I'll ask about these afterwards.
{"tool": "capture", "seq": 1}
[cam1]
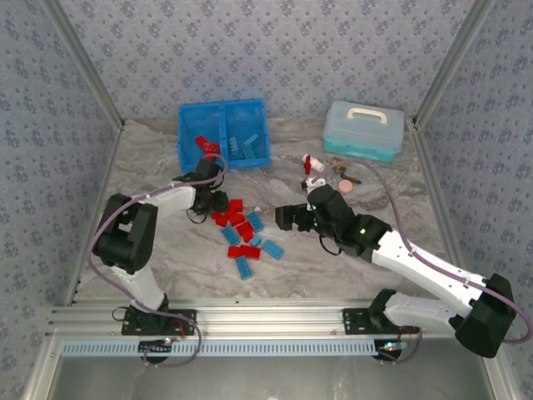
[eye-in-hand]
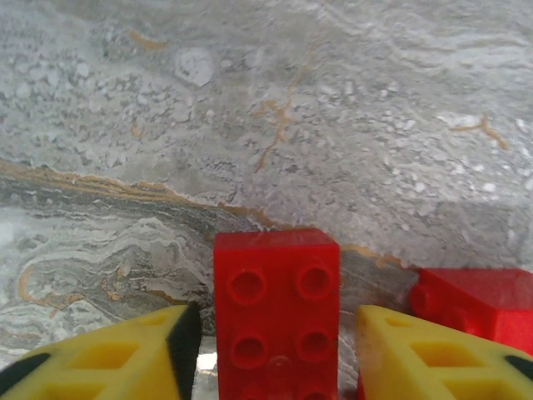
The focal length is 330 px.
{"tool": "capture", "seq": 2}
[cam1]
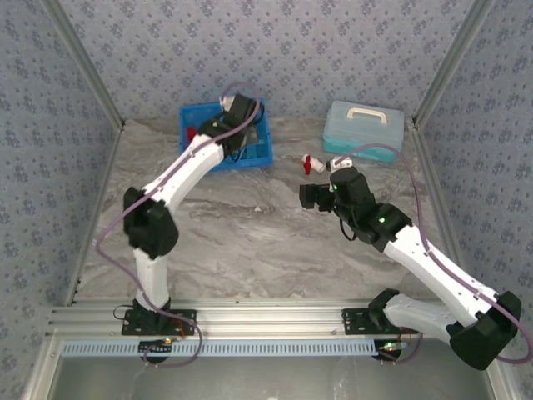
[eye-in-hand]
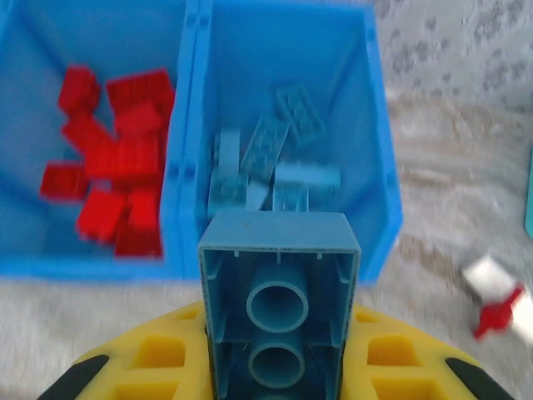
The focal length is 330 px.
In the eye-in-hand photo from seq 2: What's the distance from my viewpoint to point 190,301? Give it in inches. About 11.7 inches.
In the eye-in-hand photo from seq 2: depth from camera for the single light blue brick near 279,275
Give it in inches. 2.4 inches, roughly.
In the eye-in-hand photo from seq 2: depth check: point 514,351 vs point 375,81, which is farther That's point 514,351.
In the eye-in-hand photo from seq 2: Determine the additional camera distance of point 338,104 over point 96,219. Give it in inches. Point 338,104 is farther by 2.5 inches.
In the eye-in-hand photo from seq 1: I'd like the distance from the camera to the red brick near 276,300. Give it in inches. 3.1 inches from the camera.
